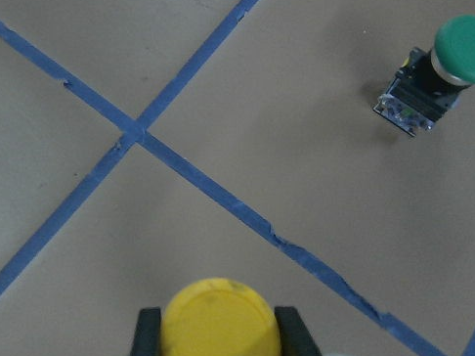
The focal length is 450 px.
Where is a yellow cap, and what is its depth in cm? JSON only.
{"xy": [222, 349], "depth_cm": 13.3}
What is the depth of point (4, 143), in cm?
29.2
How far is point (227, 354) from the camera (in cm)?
13.2
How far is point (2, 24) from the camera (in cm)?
31.6
